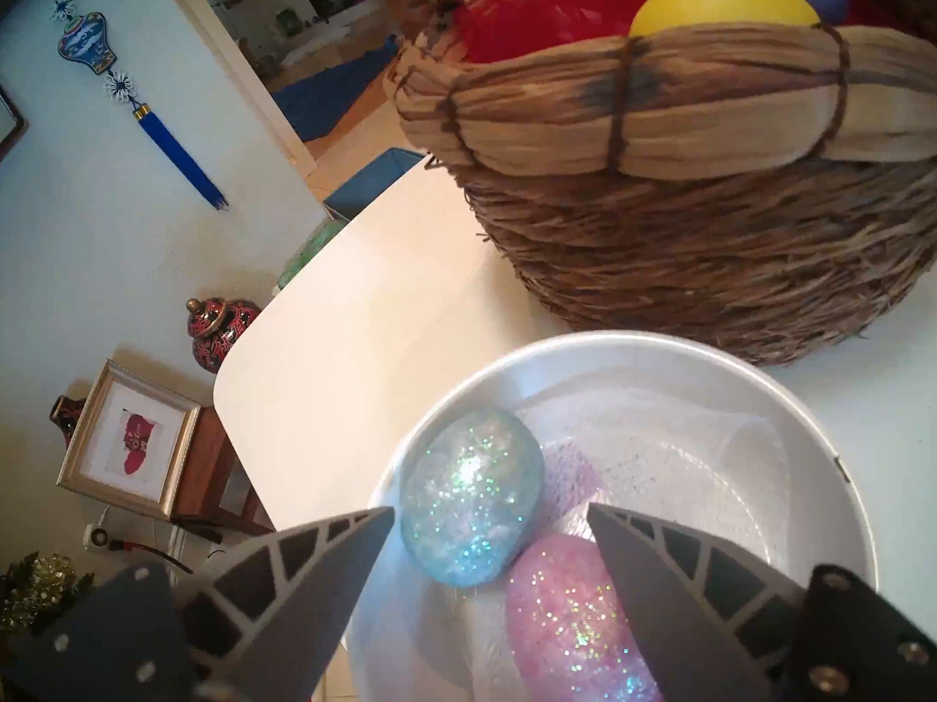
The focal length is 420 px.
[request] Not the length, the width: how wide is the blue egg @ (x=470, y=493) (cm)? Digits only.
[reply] 4.9
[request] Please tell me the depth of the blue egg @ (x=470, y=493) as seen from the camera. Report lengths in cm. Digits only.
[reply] 11.2
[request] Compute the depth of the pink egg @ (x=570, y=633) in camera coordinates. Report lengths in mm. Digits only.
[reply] 92
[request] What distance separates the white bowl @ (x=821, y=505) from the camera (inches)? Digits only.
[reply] 3.8
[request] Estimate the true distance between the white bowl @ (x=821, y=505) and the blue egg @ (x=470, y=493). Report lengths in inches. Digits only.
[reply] 3.6
